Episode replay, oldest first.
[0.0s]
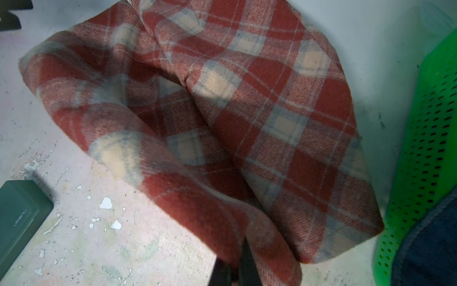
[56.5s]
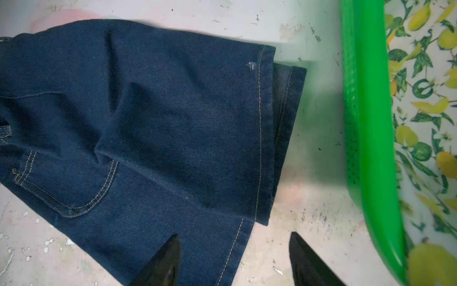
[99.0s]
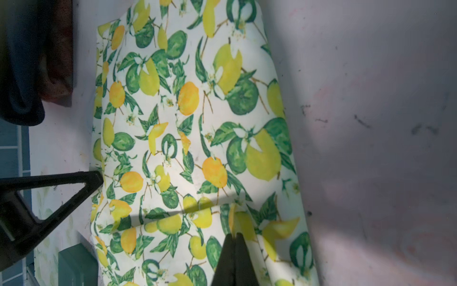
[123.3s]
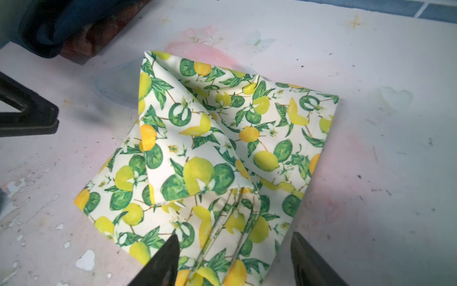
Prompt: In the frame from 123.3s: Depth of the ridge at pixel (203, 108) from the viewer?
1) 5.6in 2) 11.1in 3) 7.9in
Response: 1) 5.6in

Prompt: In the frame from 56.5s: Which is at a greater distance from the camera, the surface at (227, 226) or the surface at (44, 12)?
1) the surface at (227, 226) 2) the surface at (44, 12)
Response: 2) the surface at (44, 12)

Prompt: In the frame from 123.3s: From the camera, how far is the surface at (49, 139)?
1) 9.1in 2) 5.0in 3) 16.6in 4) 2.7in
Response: 1) 9.1in

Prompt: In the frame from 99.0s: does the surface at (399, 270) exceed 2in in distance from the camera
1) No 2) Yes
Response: 2) Yes

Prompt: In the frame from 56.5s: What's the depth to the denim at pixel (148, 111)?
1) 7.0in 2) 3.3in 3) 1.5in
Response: 1) 7.0in

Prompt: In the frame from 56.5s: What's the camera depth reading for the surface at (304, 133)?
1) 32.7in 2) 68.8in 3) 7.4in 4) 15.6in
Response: 3) 7.4in

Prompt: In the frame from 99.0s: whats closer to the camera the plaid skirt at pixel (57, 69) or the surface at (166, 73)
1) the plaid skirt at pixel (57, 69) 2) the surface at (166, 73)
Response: 2) the surface at (166, 73)

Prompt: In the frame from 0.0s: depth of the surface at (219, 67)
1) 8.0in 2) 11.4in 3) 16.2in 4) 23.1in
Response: 1) 8.0in

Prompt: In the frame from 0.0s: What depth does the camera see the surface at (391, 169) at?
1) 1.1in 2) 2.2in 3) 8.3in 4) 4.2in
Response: 3) 8.3in

